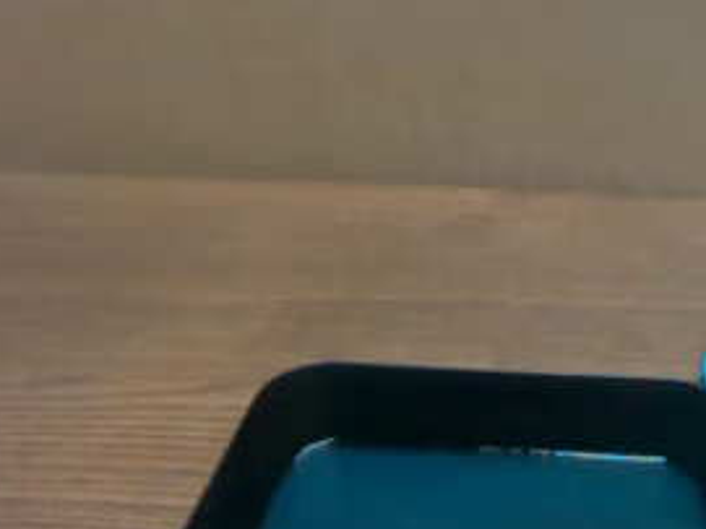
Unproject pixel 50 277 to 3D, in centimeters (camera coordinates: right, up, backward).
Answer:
(-17.0, -0.9, -54.3)

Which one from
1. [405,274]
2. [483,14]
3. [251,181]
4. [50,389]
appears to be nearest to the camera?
[50,389]

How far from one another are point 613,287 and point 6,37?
46.8 centimetres

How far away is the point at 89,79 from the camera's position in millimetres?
669

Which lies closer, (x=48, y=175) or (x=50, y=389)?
(x=50, y=389)

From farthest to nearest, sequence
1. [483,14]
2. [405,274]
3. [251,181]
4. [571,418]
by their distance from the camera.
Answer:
[251,181], [483,14], [405,274], [571,418]

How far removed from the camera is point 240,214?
1.967 feet

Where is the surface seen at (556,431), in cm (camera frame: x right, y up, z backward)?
(8.4, -6.9, -34.2)

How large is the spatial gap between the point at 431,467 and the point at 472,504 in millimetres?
28

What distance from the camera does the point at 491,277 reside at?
1.624 feet

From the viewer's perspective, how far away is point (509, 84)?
586mm

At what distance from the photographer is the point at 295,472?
0.360 m

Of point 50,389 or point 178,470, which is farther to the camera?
point 50,389

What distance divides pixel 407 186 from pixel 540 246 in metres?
0.142

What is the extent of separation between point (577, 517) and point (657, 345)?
0.135 m

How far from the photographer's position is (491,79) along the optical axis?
58.8 cm

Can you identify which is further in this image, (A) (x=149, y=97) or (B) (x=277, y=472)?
(A) (x=149, y=97)

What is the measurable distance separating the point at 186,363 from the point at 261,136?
0.252m

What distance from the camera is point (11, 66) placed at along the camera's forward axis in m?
0.682

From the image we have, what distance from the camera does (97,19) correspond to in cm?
64.7

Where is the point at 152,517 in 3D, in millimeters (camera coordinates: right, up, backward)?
(-76, -99, -352)

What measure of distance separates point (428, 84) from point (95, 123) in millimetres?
252

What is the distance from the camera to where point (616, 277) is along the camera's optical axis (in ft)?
1.581
